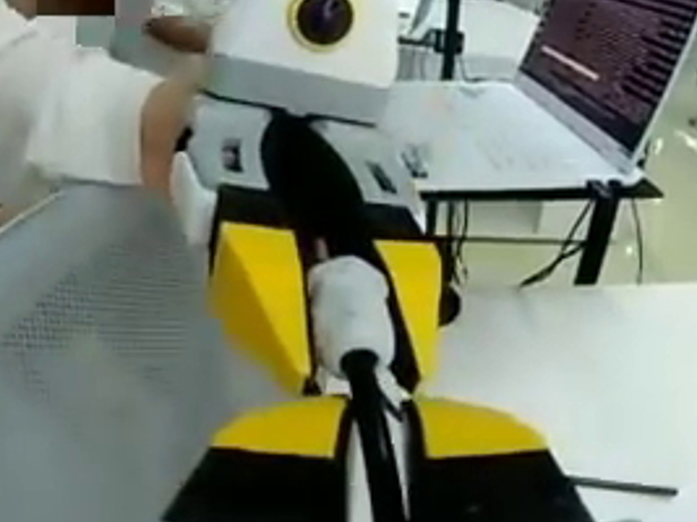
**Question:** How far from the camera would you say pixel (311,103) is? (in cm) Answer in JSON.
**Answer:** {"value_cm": 21.4}

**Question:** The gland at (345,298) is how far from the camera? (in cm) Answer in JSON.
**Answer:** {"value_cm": 14.7}

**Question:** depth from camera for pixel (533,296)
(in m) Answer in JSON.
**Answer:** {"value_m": 0.585}

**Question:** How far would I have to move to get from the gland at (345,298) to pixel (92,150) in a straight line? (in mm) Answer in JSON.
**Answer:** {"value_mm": 196}

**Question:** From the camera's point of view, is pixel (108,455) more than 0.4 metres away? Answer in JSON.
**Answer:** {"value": false}

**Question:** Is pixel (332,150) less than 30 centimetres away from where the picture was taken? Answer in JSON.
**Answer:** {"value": true}

